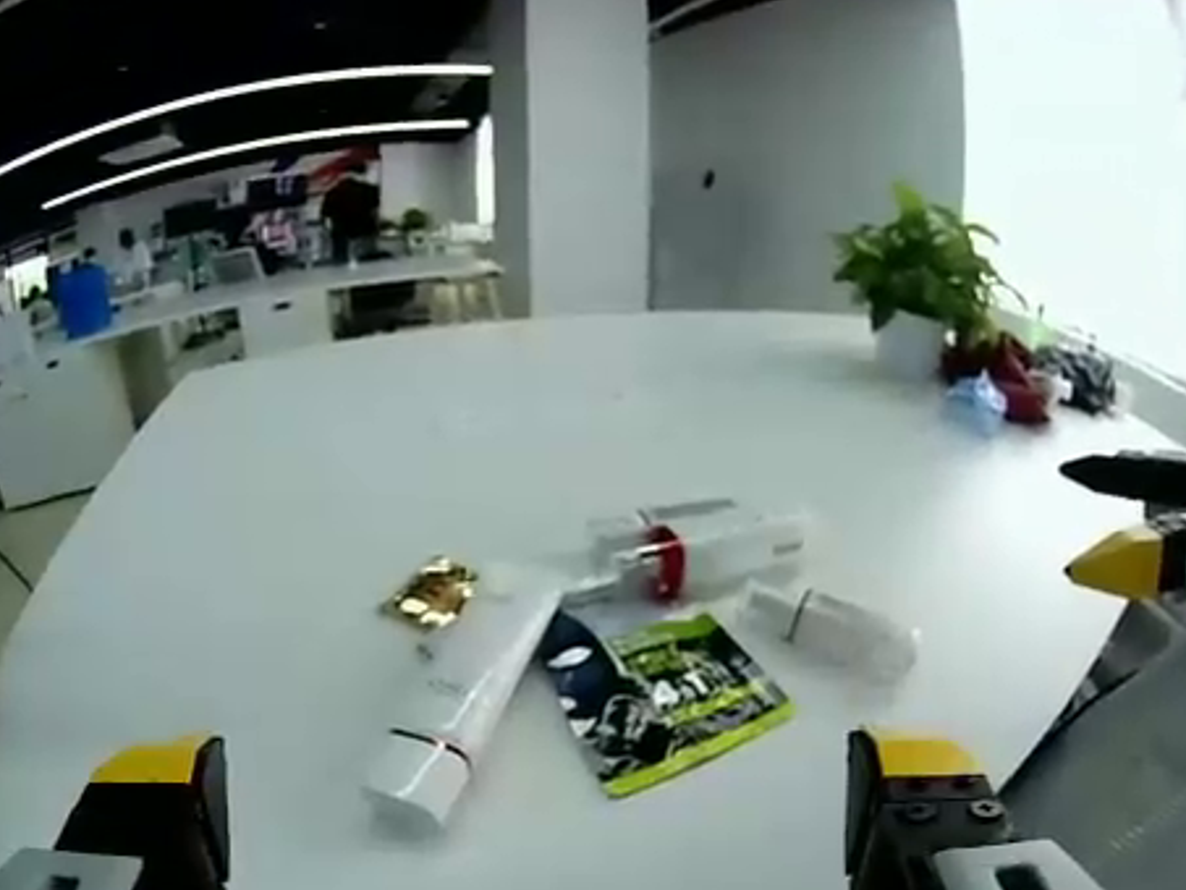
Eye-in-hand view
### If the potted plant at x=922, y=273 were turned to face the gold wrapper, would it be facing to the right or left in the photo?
Left

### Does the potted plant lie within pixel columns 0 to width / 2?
No

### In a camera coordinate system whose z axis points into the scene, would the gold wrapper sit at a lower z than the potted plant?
Yes

